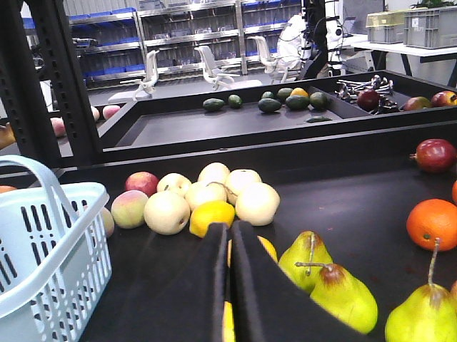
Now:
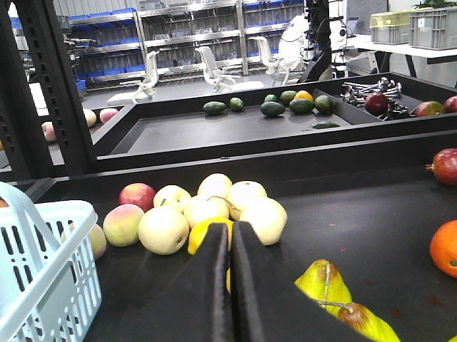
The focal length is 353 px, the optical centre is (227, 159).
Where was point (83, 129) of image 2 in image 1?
[91, 123]
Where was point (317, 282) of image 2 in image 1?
[303, 250]
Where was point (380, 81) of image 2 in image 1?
[373, 79]
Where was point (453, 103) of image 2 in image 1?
[439, 98]
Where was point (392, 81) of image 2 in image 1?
[384, 79]
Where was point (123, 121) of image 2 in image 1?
[125, 117]
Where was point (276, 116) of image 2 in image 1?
[273, 112]
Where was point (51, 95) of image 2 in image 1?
[61, 90]
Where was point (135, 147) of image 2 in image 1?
[138, 140]
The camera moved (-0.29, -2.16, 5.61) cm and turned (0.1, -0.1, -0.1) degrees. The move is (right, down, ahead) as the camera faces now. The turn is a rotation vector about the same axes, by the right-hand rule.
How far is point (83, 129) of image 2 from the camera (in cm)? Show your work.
Match in image 1: (91, 123)
Lens distortion: small
Without the rotation = (91, 123) rotated by (-0.1, 0.1, 0.1) degrees = (92, 123)
Shift in x = 92 - 83 = 9 px, too small to triangulate
Estimated depth ≈ 87.5 cm
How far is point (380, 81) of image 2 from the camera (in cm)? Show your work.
Match in image 1: (373, 79)
Lens distortion: small
Without the rotation = (373, 79) rotated by (-0.1, 0.1, 0.1) degrees = (374, 80)
Shift in x = 374 - 380 = -6 px, too small to triangulate
Estimated depth ≈ 152.3 cm
